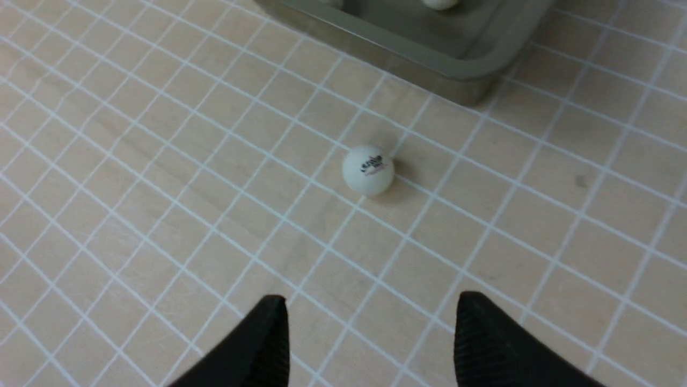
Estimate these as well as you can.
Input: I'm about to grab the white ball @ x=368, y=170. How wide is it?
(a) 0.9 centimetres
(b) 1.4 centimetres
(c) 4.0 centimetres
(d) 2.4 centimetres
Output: c
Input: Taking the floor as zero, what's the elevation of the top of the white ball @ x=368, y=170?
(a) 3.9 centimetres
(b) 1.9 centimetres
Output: a
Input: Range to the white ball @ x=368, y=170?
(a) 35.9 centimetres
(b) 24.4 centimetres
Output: a
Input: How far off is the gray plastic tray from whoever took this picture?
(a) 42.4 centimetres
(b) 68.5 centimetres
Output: a
